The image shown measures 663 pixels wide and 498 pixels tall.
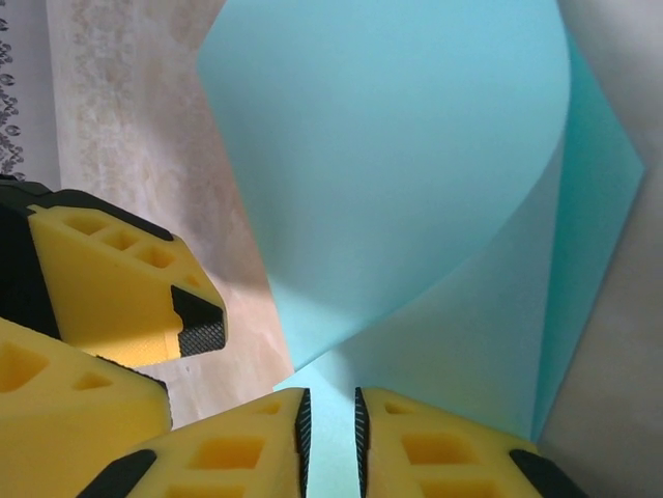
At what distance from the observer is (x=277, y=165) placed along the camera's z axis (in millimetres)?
123

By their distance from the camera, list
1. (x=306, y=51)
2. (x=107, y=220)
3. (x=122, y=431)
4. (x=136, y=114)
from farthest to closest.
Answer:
(x=136, y=114), (x=107, y=220), (x=306, y=51), (x=122, y=431)

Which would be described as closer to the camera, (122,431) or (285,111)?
(122,431)

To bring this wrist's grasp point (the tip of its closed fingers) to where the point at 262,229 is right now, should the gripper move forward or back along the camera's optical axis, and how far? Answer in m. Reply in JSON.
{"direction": "forward", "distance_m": 0.041}

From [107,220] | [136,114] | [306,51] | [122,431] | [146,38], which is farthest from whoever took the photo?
[136,114]

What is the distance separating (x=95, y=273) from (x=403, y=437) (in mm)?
95

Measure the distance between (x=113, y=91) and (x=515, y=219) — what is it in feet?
0.921

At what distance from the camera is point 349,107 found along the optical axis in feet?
0.314

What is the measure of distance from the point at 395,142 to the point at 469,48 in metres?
0.023

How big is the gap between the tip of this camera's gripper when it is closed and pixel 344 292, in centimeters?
2.8

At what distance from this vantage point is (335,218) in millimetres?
105

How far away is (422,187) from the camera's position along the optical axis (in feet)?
0.271

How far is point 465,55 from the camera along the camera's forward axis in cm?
7.2

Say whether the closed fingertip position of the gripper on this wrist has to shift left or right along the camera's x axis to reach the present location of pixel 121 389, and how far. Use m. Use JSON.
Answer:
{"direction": "left", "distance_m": 0.042}

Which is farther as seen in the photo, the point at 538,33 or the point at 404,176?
the point at 404,176

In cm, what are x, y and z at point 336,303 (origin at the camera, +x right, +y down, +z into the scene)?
(0.1, 1.3, 10.8)

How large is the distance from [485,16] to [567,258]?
0.140ft

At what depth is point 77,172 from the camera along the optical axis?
0.410 metres

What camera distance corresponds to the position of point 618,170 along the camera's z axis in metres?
0.056

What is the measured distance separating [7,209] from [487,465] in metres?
0.132

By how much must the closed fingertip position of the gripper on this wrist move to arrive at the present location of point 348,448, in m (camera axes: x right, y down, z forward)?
(0.004, 0.018, 0.018)

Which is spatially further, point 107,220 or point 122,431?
point 107,220

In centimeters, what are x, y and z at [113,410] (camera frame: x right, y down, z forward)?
(-4.1, 3.0, 7.6)

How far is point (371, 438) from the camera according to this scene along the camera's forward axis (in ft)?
0.234

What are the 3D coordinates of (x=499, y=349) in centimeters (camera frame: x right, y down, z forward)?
(3.0, 1.7, 7.3)

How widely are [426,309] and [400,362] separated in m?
0.016

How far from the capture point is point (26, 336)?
80 mm
